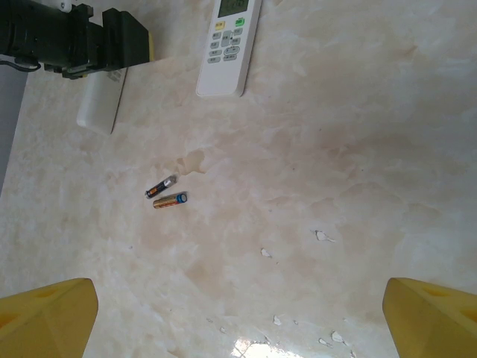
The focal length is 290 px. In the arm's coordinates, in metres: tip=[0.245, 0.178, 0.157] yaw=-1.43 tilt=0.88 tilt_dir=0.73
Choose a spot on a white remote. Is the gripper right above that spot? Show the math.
White remote: pixel (224, 68)
Going straight down, the gripper lands at: (352, 270)
Error right in the image ≈ -0.101 m
Error up in the image ≈ 0.194 m
Image right, in the arm's axes = (cos(yaw), sin(yaw)) = (cos(-1.43), sin(-1.43)) = (0.140, -0.990)
Image up, in the arm's axes = (-sin(yaw), cos(yaw)) = (0.990, 0.140)
Move = error right × image right + error up × image up = -0.101 × (0.140, -0.990) + 0.194 × (0.990, 0.140) = (0.178, 0.127) m
Target = tip + move = (0.245, 0.178) + (0.178, 0.127) = (0.423, 0.305) m
Length of the move = √(0.178² + 0.127²) = 0.219 m
Lined up (within 0.02 m)? 0.219 ≥ 0.02, so no
